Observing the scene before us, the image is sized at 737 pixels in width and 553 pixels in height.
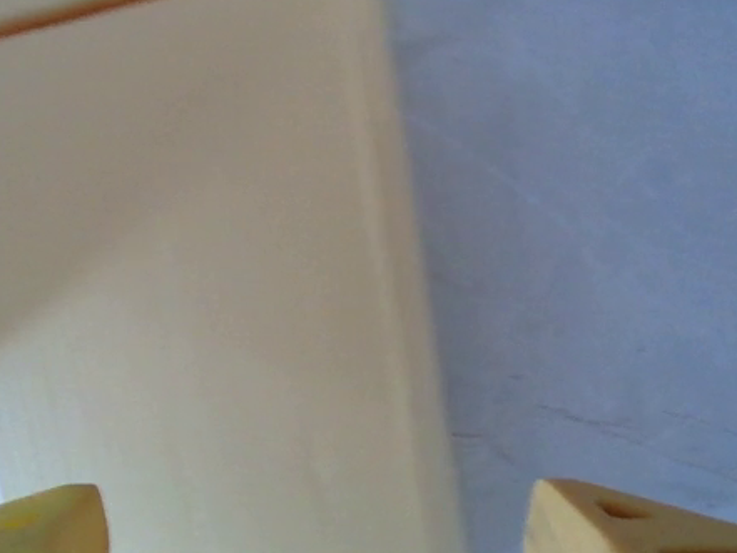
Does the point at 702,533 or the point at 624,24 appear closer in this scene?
the point at 702,533

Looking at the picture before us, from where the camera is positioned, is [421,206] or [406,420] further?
[421,206]

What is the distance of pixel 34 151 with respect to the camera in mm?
125

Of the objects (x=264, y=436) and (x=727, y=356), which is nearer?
(x=264, y=436)

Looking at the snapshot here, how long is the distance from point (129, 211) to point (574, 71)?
0.10 meters

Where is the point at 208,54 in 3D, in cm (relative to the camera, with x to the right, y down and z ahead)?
(-2.9, -4.1, 11.7)

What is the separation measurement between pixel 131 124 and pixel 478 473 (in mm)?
117

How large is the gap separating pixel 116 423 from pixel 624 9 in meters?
0.14

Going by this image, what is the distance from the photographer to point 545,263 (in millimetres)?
156

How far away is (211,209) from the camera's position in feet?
0.40

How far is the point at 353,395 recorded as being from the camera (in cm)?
12.8

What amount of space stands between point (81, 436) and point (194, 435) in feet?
0.09

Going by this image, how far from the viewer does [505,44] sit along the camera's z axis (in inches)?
5.85

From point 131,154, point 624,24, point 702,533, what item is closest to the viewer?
point 702,533

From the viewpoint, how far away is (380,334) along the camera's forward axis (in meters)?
0.12

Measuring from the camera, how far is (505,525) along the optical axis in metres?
0.17

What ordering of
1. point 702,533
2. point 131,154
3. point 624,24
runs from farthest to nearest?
point 624,24 → point 131,154 → point 702,533

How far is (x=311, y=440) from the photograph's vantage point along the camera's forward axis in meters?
0.13

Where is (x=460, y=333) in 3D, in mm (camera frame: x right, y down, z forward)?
(22, 14, 162)

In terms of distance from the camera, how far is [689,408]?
0.520ft

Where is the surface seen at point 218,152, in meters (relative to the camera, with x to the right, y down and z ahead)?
(-0.028, -0.023, 0.121)

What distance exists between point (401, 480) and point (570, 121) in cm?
8.6
